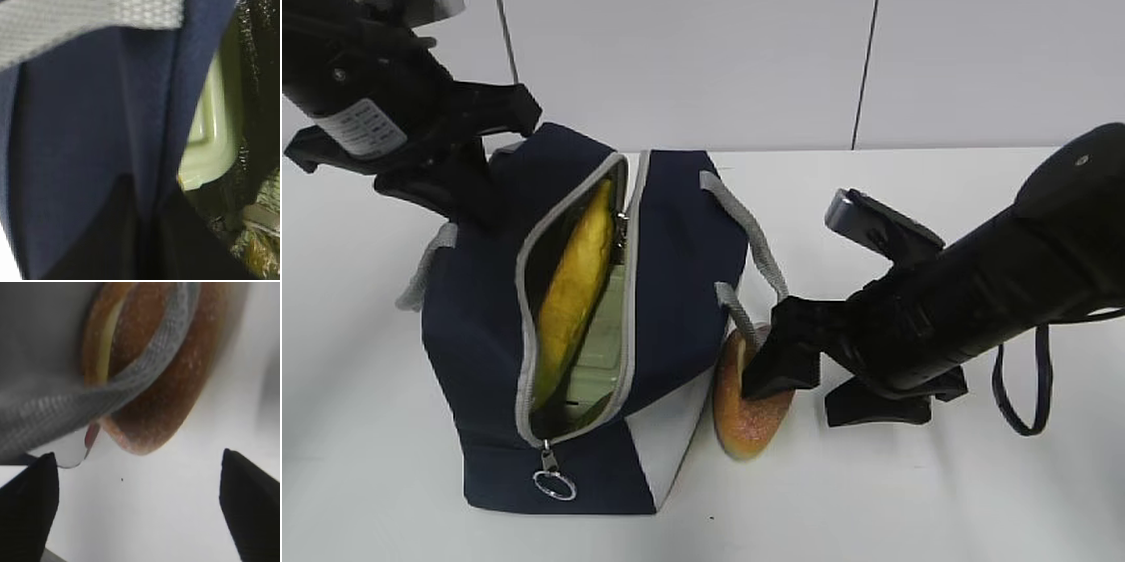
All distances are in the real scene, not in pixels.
How far from the point at 14,29 is the point at 173,143? 4.2 cm
Is it more than 5 cm from the camera to the point at 173,143? Reply YES or NO. YES
the depth at the point at 111,241? 8.7 cm
